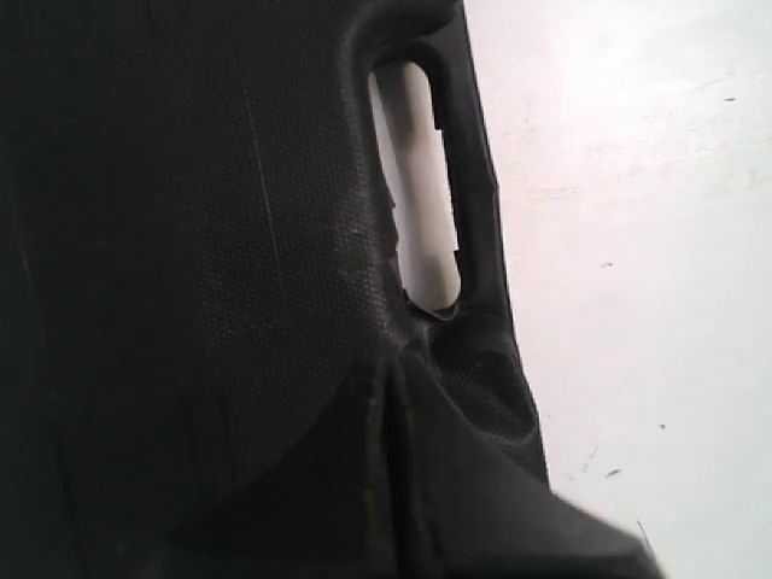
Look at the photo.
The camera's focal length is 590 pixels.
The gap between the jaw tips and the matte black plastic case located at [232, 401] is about 2.9 in.
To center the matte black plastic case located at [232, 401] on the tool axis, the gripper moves 1.8 in to the left and 1.1 in down.
